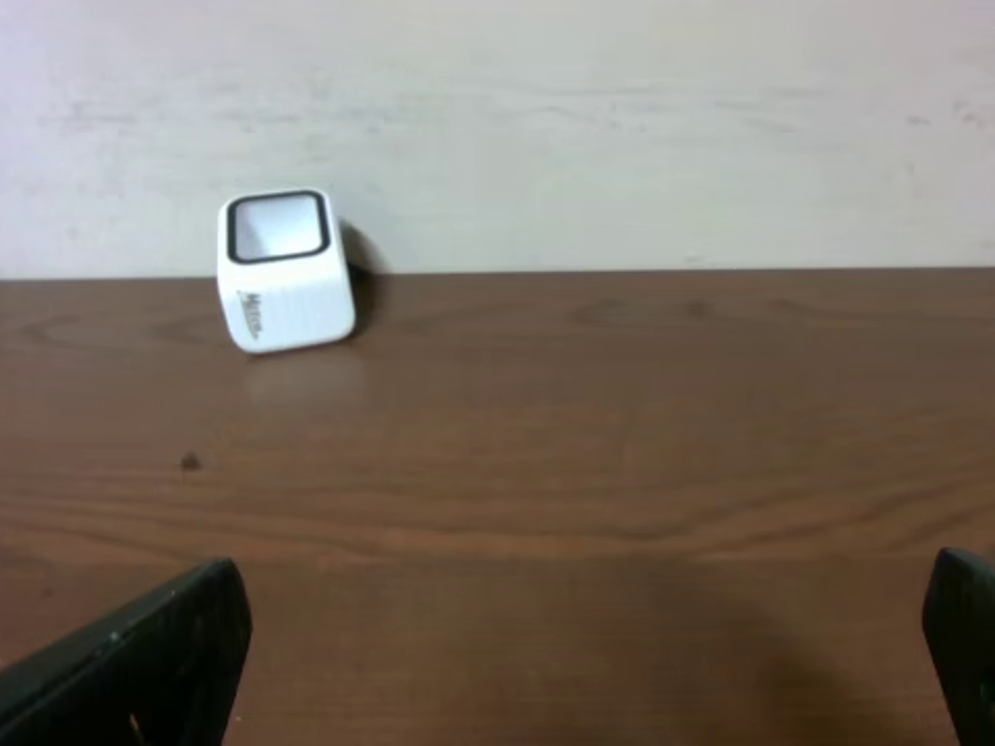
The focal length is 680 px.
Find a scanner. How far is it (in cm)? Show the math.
Location: (287, 272)
Edge pixels: (219, 279), (344, 261)
Size in the image = √((344 − 219)² + (279 − 261)²) = 126 px
Actual size ≈ 8.5 cm
Depth = focal length × actual size ÷ size in the image = 680 × 8.5 ÷ 126 = 45.9 cm
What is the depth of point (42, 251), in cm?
61.4
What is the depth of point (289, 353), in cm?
49.7
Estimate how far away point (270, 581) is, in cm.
31.1
